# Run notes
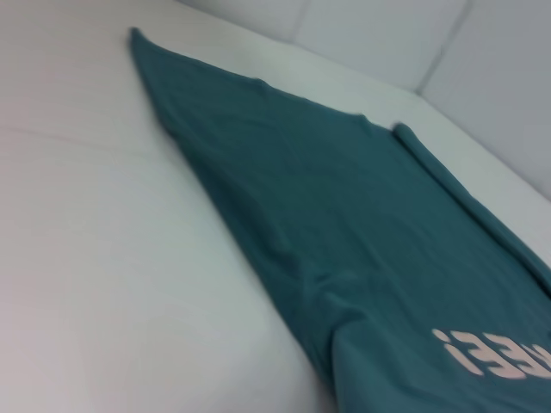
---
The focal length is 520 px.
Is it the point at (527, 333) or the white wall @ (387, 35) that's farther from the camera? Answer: white wall @ (387, 35)
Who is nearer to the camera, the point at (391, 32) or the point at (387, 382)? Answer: point at (387, 382)
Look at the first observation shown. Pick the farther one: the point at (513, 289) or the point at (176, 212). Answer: point at (513, 289)
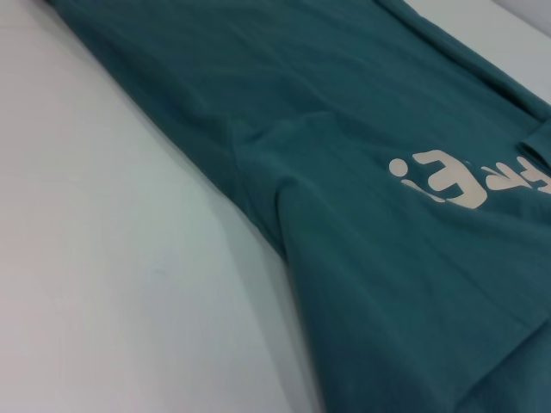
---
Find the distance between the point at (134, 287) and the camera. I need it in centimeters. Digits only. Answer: 22.6
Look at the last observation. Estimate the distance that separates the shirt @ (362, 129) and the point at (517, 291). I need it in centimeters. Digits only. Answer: 16.0
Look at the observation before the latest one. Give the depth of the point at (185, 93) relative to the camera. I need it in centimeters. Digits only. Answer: 57.9
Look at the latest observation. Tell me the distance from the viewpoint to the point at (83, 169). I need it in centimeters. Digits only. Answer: 27.1
